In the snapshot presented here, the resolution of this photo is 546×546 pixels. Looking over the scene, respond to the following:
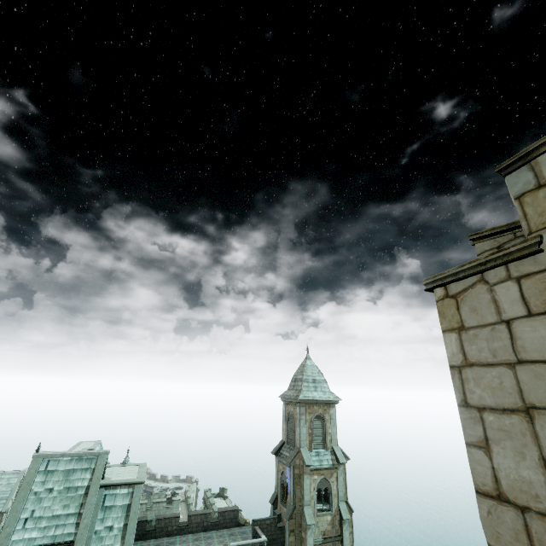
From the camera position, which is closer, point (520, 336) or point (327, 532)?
point (520, 336)

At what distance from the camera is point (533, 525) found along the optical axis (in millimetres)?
2035

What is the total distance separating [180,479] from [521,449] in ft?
290

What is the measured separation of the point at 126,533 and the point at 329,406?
22.2 meters

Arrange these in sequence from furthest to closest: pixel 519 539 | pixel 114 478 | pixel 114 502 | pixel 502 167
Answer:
pixel 114 478 → pixel 114 502 → pixel 502 167 → pixel 519 539

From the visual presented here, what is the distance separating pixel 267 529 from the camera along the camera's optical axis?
28109 mm

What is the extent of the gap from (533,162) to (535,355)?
5.51ft

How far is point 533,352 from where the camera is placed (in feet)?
7.22

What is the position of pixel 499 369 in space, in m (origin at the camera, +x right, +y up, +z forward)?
(2.00, -0.85, 2.41)

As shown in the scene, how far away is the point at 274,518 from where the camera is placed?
28672mm

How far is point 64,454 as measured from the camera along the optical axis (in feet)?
76.6

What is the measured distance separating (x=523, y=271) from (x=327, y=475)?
34912mm

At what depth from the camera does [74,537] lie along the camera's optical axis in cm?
2036

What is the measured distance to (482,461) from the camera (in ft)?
7.88

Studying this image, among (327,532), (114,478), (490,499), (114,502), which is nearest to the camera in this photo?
(490,499)

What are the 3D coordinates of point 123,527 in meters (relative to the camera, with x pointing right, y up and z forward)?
(-12.43, -21.15, 22.67)

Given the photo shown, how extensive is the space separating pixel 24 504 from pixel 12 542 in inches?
83.2

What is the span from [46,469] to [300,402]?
23691 mm

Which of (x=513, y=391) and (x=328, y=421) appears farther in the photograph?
(x=328, y=421)

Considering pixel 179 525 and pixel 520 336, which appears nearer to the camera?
pixel 520 336

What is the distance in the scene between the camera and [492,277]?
258 cm

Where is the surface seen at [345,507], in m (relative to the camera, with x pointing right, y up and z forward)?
(7.67, -24.62, 28.70)

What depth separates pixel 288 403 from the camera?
113ft
